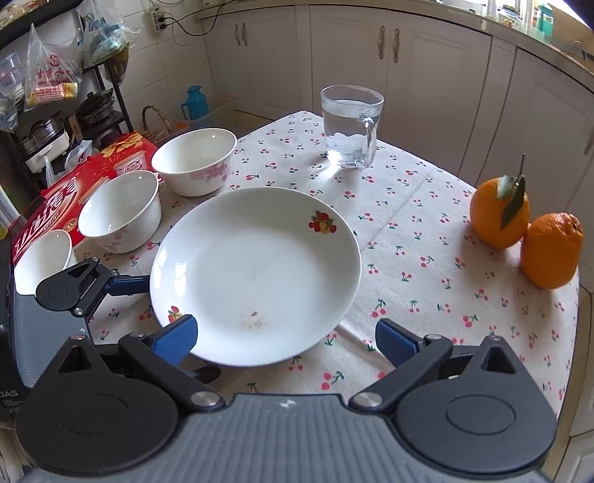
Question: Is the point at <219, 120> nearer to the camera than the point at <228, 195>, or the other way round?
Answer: The point at <228, 195>.

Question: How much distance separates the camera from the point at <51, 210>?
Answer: About 41.0 cm.

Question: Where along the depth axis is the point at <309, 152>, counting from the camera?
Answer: About 38.5 cm.

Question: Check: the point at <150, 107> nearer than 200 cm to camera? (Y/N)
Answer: Y.

